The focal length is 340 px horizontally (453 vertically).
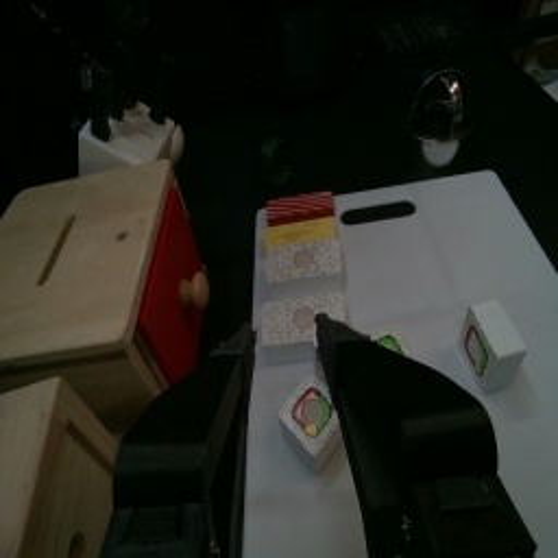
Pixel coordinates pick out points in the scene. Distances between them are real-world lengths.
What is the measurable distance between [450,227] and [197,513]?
326 mm

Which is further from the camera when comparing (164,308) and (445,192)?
(445,192)

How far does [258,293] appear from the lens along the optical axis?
0.323m

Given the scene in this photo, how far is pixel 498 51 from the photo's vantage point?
50.7 centimetres

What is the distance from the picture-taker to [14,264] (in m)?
0.246

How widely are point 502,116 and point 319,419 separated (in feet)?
1.244

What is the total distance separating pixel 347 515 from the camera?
215mm

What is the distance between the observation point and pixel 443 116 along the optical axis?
14.04 inches

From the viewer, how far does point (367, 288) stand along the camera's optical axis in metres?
0.307

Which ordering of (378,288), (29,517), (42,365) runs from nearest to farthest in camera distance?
(29,517) → (42,365) → (378,288)

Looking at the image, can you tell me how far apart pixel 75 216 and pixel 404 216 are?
0.984ft

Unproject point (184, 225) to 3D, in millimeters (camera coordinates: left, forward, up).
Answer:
(81, 288, 35)

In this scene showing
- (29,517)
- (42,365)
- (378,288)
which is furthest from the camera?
(378,288)

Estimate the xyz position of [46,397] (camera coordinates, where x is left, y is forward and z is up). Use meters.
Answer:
(0.108, 0.156, -0.040)

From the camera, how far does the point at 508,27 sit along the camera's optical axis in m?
0.522

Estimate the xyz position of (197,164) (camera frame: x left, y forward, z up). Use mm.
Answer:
(114, 471, 121)

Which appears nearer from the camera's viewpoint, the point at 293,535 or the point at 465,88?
the point at 293,535

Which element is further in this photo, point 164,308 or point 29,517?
point 164,308

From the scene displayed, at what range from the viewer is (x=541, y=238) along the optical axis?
305 millimetres

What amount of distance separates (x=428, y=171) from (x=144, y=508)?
38.8cm

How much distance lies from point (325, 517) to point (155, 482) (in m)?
0.177

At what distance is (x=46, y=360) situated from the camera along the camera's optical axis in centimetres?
20.1
